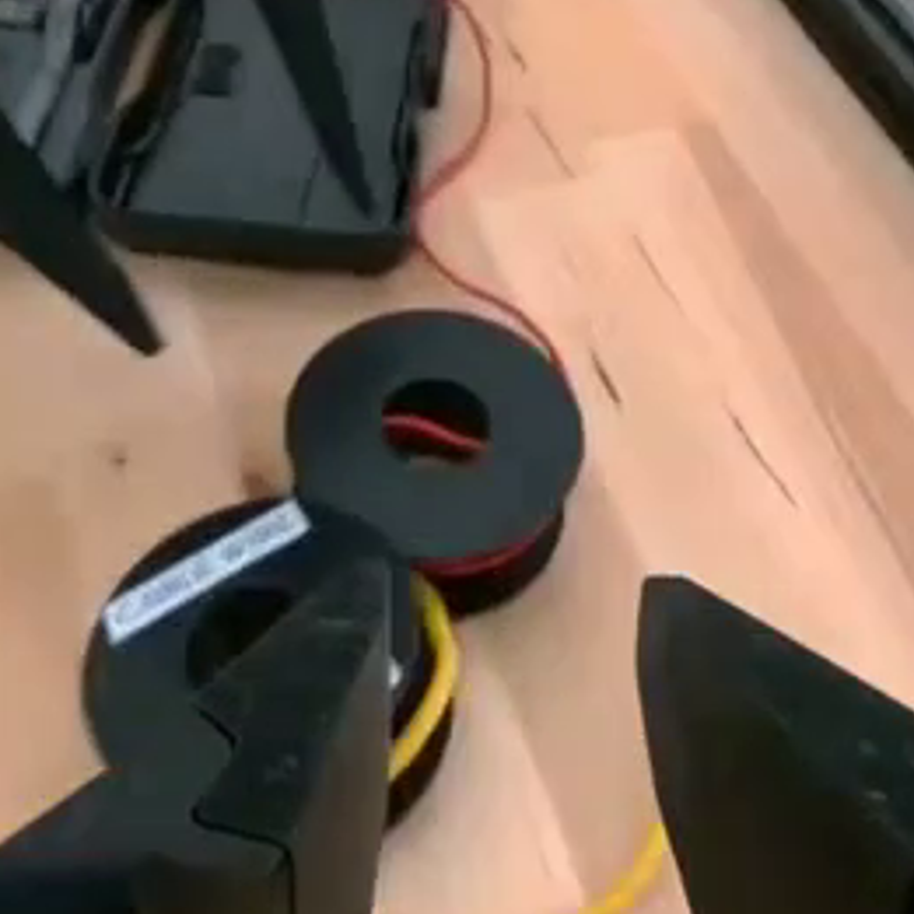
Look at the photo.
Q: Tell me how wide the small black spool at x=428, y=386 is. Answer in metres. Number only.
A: 0.070
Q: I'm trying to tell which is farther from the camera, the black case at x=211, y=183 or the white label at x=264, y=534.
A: black case
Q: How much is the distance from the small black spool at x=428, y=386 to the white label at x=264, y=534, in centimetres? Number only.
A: 5.6
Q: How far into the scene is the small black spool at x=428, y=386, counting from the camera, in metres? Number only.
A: 0.265
